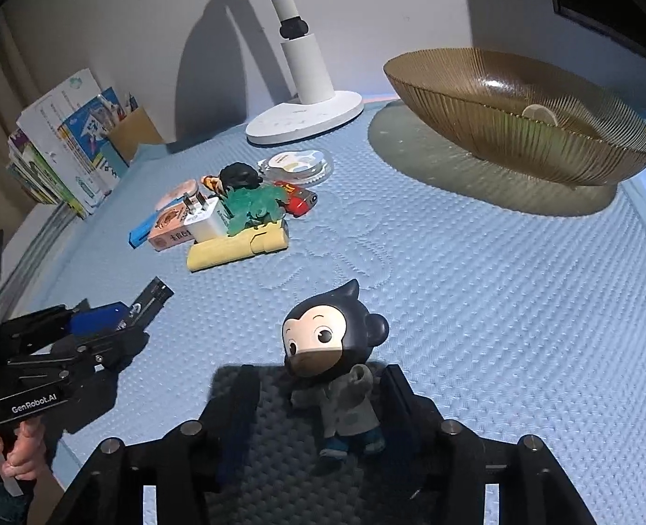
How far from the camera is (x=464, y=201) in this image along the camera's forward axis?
7.11 inches

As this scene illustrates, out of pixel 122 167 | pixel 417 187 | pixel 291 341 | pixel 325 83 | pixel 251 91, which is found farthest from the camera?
pixel 122 167

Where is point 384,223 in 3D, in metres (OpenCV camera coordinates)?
(0.040, -0.026, 0.185)

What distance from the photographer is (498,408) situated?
0.095 m

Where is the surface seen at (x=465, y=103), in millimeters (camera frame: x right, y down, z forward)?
(81, -94, 133)

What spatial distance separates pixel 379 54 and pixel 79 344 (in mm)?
472

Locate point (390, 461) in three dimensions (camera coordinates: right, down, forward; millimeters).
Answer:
(28, 80, 95)

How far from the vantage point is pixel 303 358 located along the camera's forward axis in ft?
0.348

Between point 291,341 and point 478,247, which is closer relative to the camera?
point 291,341

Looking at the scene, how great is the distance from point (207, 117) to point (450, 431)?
1.936 feet

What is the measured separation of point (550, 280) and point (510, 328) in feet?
0.144

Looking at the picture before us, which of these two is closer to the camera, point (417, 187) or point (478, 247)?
point (478, 247)

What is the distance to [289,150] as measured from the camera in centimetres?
29.5

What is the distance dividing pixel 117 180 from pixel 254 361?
22.95 inches

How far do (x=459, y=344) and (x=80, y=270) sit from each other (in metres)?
0.434

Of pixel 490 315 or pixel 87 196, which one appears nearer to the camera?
pixel 490 315

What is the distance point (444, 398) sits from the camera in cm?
10.6

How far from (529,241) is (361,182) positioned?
13.3 cm

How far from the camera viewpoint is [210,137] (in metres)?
0.411

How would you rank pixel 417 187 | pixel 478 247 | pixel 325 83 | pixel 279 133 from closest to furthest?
1. pixel 478 247
2. pixel 417 187
3. pixel 279 133
4. pixel 325 83

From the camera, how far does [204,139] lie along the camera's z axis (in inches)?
16.35

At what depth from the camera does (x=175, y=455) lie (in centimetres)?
5.5

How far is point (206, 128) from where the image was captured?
49.6cm
